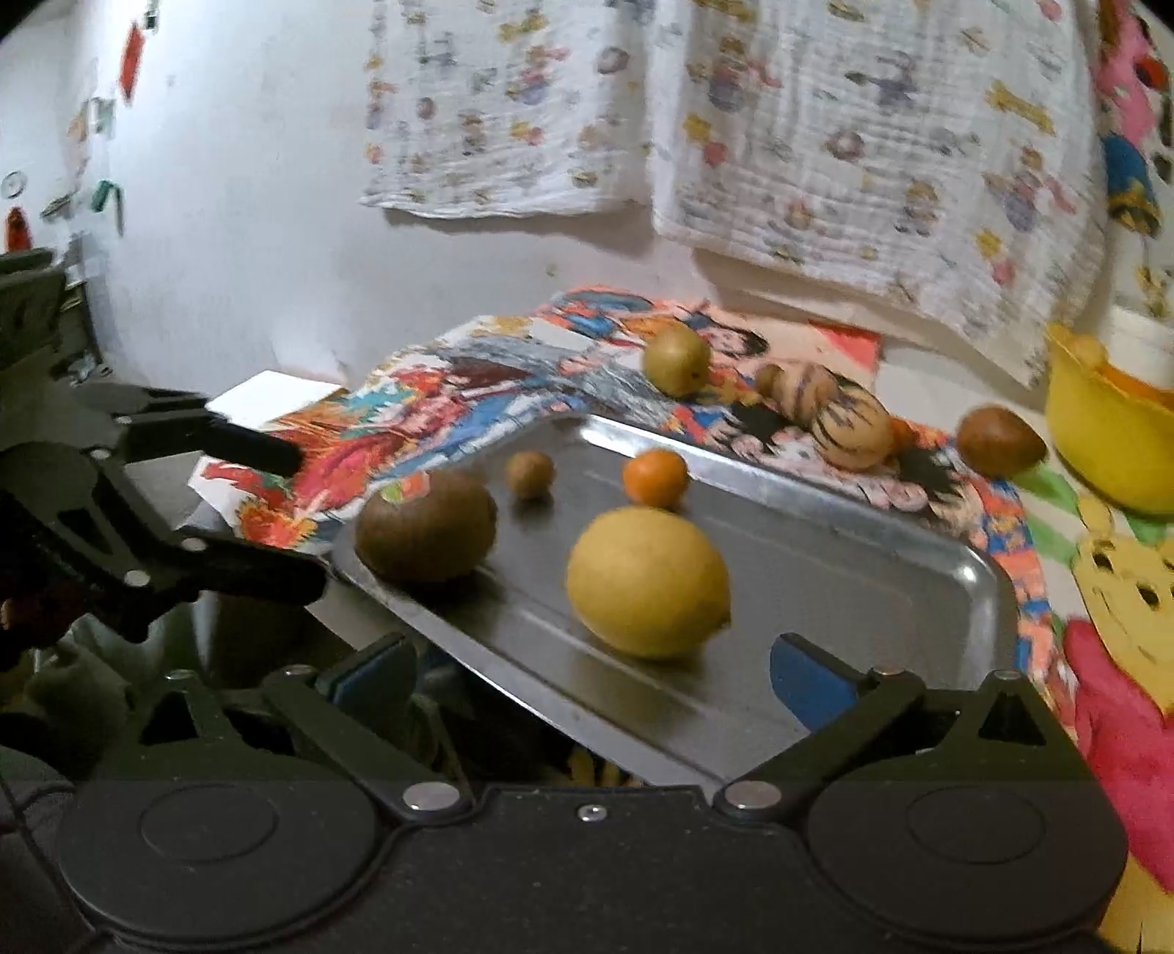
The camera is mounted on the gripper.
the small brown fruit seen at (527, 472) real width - 1.0in.
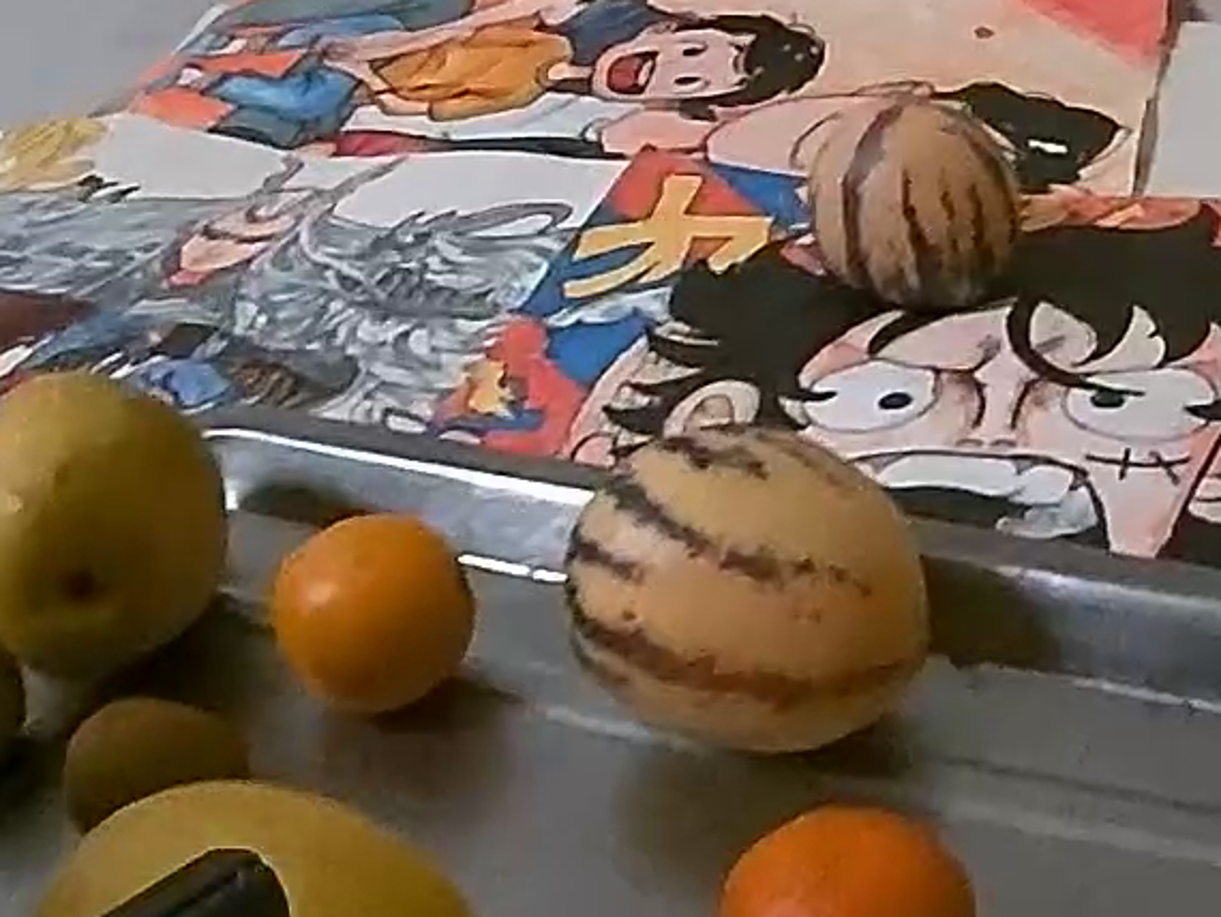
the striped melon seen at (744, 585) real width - 2.1in.
